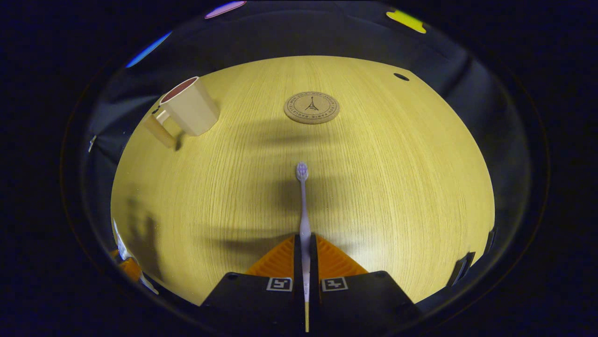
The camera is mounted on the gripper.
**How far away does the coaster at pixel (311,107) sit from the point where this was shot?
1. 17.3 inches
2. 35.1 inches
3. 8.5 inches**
3. 8.5 inches

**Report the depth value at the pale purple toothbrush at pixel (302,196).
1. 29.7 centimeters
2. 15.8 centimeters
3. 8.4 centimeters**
2. 15.8 centimeters

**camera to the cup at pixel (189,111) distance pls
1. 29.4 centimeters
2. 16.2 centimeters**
2. 16.2 centimeters

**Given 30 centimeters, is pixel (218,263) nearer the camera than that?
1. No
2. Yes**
2. Yes

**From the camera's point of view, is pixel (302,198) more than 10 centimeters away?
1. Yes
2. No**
1. Yes

